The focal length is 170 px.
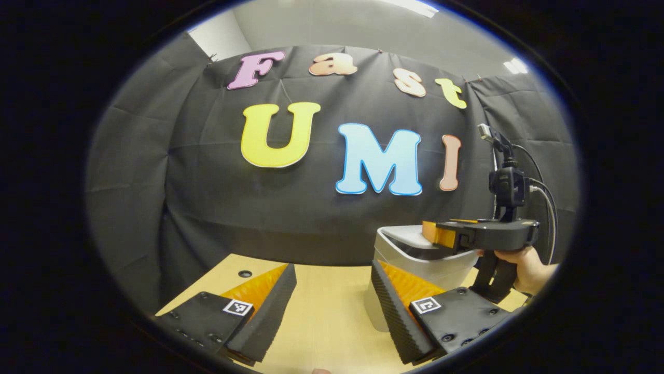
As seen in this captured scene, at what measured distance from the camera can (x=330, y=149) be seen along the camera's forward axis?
0.670 metres

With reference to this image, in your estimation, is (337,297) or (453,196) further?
(453,196)

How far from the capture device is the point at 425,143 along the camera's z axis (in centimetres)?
69.3

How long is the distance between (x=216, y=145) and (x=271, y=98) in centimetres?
36.7

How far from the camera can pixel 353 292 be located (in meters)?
0.498

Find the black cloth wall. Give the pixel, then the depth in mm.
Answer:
[207,208], 663 mm

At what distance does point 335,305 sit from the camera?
0.423 meters

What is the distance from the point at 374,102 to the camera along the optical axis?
0.662 m

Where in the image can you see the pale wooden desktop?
(322, 322)

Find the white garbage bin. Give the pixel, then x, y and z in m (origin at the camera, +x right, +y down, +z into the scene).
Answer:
(415,267), at (0.138, 0.140, 0.220)

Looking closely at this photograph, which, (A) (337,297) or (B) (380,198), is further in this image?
(B) (380,198)

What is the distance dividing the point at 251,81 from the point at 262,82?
68 millimetres

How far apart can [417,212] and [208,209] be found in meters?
1.028

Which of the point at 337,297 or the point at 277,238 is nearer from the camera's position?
the point at 337,297

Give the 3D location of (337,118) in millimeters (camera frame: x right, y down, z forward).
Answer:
(30, -369, 662)

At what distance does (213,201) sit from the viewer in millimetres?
661

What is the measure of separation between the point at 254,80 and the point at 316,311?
117.0cm

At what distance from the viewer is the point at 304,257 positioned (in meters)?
0.709

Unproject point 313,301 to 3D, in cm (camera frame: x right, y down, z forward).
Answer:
(-5.7, 41.1, 43.8)

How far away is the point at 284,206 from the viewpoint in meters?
0.680
